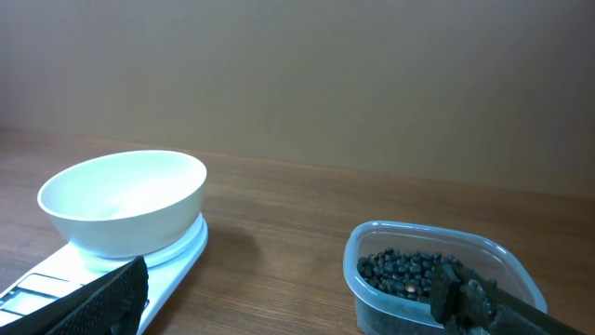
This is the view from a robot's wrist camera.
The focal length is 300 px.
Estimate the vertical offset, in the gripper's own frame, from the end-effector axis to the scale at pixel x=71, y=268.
down 15.8 centimetres
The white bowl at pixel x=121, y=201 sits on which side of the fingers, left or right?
left
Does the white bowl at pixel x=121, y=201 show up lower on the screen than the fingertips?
no
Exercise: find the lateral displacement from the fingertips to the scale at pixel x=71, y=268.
left 23.8 centimetres
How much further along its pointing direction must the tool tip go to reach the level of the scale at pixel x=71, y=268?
17.0 centimetres
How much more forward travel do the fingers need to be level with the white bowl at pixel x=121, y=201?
26.5 centimetres
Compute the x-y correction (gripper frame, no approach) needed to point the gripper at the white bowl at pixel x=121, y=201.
left 22.9 centimetres and down 13.3 centimetres
